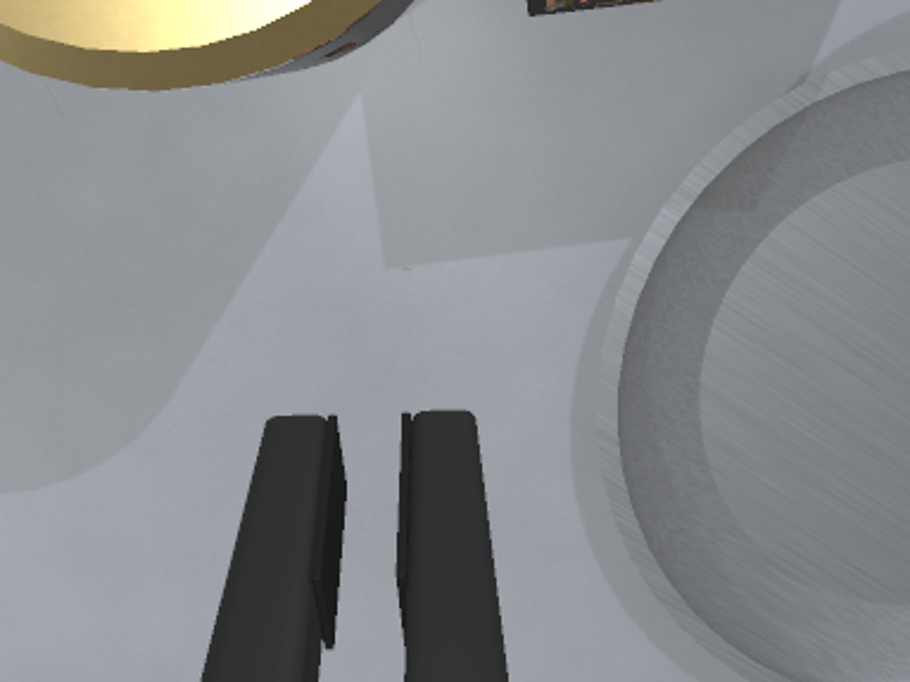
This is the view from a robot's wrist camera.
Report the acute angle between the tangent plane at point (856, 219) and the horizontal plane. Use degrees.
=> 0 deg
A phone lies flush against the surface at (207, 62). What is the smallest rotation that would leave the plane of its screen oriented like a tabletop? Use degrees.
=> 45 deg
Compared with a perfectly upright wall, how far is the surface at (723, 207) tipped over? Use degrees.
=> 69 deg
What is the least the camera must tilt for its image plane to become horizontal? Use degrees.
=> 14 deg
